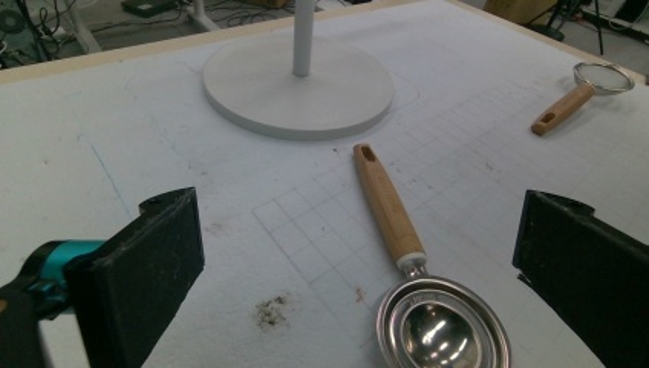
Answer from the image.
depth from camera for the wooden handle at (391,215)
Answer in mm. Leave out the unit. 234
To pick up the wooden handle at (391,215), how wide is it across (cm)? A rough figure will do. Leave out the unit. 2
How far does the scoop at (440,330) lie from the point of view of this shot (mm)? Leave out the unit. 190
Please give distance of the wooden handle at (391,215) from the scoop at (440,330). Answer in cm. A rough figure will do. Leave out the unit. 8
